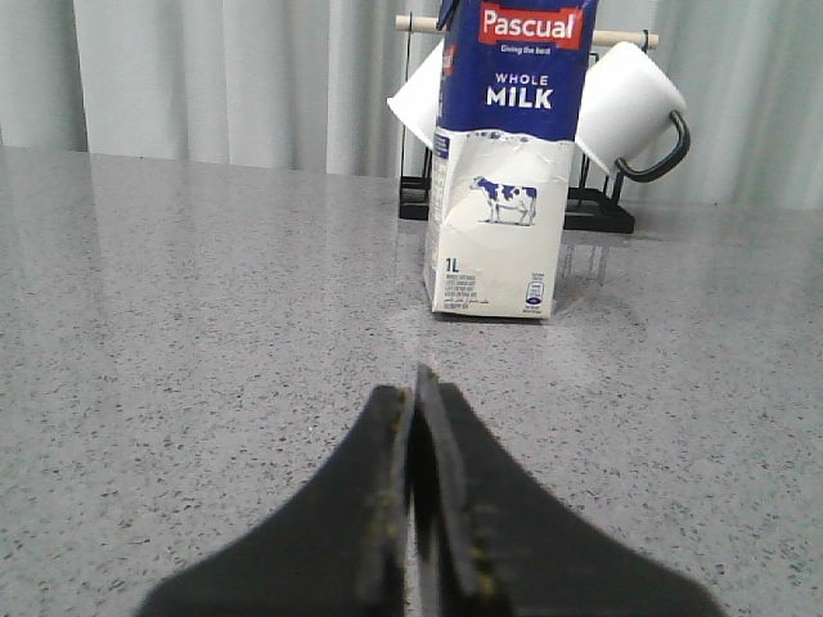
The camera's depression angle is 24°.
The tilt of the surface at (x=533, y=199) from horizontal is 89°.
